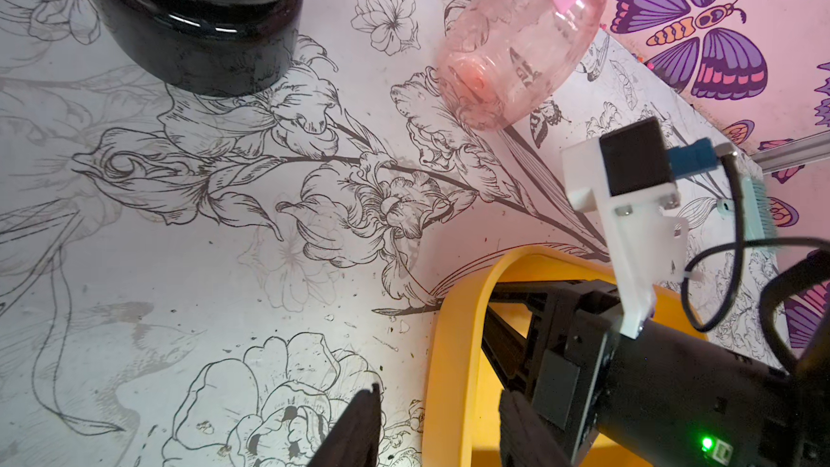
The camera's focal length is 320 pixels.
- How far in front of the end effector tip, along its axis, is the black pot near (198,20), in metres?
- Estimated 0.099 m.
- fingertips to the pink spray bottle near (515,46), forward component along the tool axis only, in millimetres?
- Around 167 mm forward.
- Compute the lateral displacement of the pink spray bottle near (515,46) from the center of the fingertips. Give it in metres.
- Close to 0.047 m right.
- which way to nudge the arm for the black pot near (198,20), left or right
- That's left.
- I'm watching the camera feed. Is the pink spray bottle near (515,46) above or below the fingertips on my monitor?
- The pink spray bottle near (515,46) appears above the fingertips in the photo.
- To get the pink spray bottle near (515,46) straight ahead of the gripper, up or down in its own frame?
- It's up in the gripper's frame.
